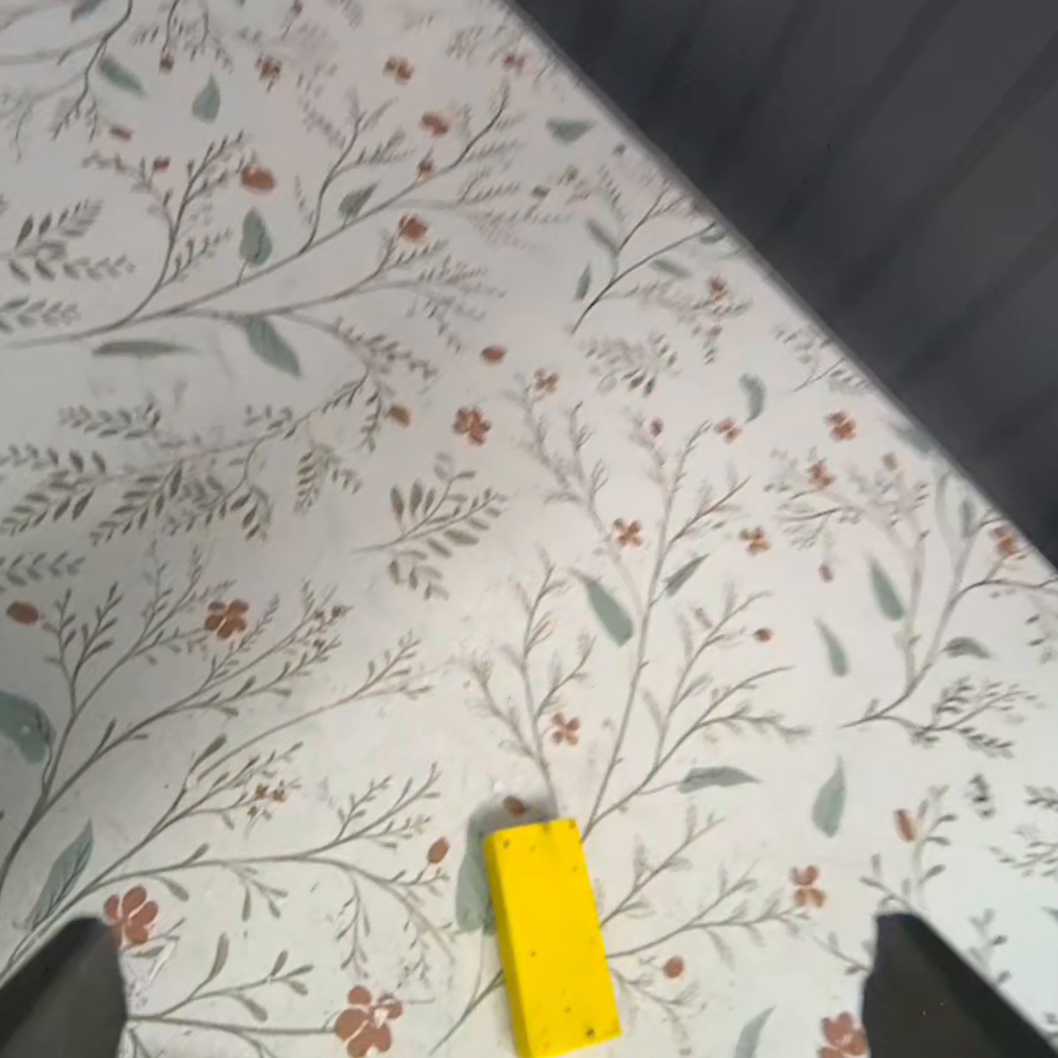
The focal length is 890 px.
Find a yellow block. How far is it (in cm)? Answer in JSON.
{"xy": [561, 997], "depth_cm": 26.8}
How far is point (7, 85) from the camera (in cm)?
39.4
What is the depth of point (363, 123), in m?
0.451
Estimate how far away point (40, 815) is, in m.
0.263
